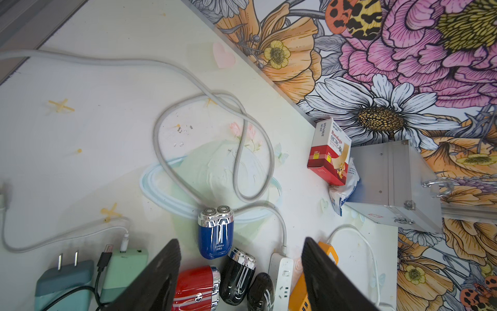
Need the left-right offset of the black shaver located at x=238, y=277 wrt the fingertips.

left: 8 mm

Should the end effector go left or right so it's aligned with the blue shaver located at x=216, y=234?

left

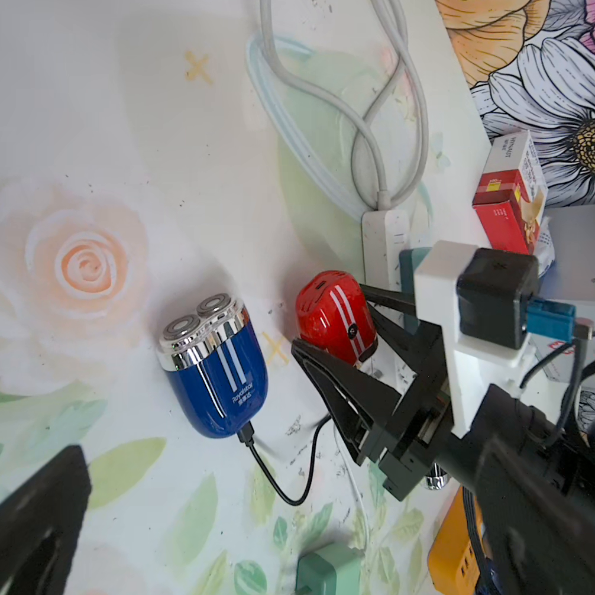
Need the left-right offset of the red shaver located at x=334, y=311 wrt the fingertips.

right: 32 mm

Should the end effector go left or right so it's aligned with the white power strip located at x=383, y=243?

right

